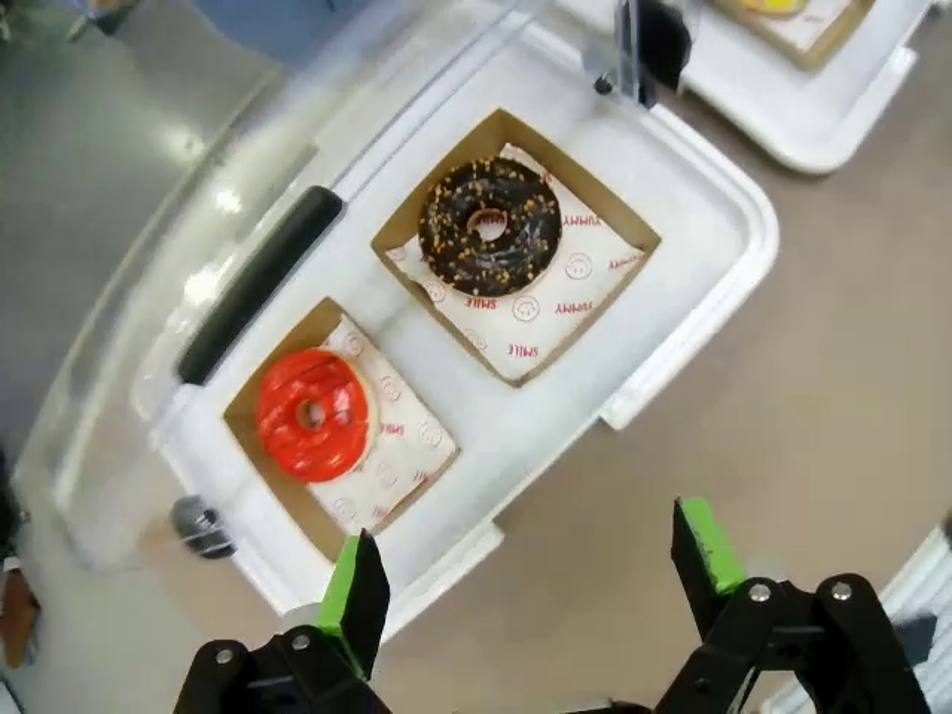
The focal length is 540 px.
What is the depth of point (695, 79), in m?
0.310
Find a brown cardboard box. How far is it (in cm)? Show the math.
Position in the image: (500, 130)
Opposite edges: (439, 320), (587, 172)
Apparent size = √((587 - 439)² + (320 - 172)²) = 209 px
Actual size ≈ 13.4 cm
Depth = focal length × actual size / apparent size = 540 × 13.4 / 209 = 34.6 cm
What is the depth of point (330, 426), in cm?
35.2
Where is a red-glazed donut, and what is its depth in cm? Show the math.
Position in the image: (316, 409)
Opposite edges: (281, 360), (347, 471)
Apparent size = √((347 - 281)² + (471 - 360)²) = 129 px
Actual size ≈ 9.0 cm
Depth = focal length × actual size / apparent size = 540 × 9.0 / 129 = 37.7 cm
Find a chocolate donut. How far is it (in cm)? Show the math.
Position in the image: (487, 268)
Opposite edges: (439, 277), (539, 177)
Apparent size = √((539 - 439)² + (277 - 177)²) = 141 px
Actual size ≈ 9.1 cm
Depth = focal length × actual size / apparent size = 540 × 9.1 / 141 = 34.9 cm
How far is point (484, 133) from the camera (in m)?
0.339
